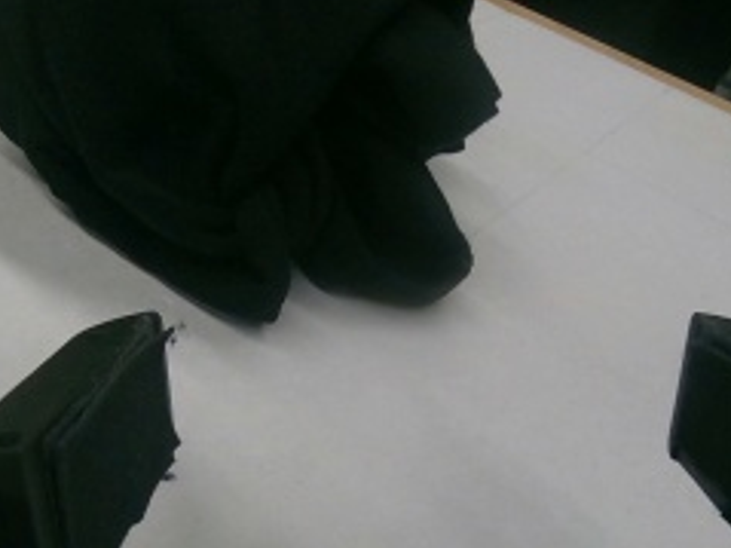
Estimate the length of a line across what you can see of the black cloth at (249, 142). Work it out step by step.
Physical size ≈ 12.5 cm
Edge pixels: (16, 142), (460, 142)
Size in pixels = 460 − 16 = 444 px
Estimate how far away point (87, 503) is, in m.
0.071
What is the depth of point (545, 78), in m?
0.376
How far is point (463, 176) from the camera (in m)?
0.270
